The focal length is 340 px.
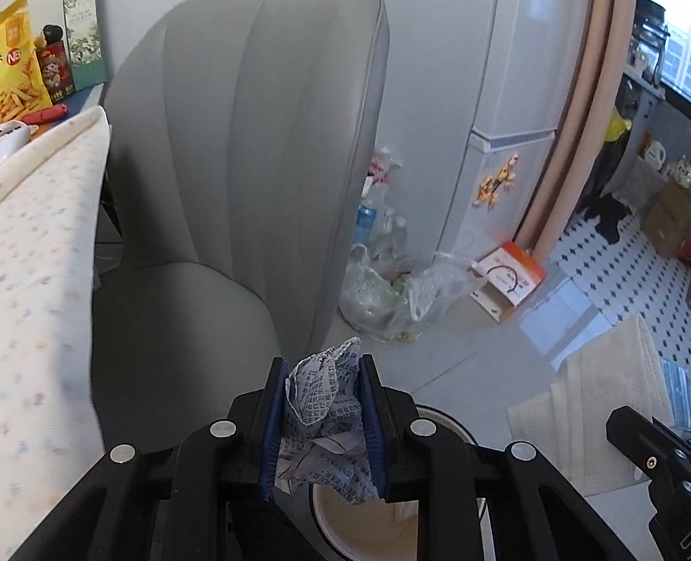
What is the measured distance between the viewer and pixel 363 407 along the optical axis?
101mm

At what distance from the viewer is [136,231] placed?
0.519 m

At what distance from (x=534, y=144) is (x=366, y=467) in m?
1.027

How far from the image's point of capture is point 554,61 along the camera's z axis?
0.616m

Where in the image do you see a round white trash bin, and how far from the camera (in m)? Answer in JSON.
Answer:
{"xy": [368, 531], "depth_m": 0.503}

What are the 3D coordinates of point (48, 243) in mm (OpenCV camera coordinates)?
(-220, -29, 176)

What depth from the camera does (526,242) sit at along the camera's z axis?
3.879 ft

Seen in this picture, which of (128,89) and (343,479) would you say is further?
(128,89)

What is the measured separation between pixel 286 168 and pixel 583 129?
1.005m

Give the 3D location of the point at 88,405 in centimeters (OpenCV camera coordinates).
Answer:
(-13.4, 6.7, 12.9)

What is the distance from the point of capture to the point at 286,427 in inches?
4.16

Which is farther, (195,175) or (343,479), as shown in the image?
(195,175)

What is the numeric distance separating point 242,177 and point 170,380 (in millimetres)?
303

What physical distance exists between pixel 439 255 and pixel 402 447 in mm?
833

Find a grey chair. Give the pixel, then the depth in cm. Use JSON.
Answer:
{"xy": [245, 161], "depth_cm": 40.5}

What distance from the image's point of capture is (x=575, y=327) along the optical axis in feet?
3.554

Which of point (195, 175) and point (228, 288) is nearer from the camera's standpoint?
point (195, 175)

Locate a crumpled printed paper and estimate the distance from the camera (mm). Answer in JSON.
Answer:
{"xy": [326, 413], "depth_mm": 100}

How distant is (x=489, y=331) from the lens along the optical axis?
41.28 inches

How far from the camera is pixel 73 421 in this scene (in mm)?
113
